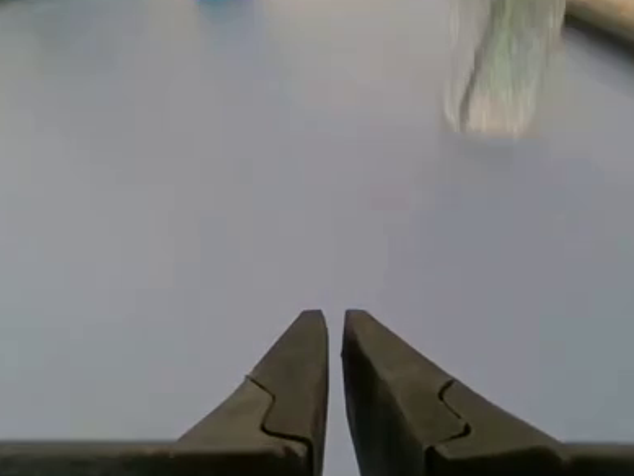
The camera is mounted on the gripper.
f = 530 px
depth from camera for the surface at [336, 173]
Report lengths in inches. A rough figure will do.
12

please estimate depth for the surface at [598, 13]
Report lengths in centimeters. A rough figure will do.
40

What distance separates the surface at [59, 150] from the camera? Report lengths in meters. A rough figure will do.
0.35

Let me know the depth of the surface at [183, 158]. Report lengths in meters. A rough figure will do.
0.33

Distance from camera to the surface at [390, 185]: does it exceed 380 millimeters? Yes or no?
no

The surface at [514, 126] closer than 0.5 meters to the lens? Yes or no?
yes

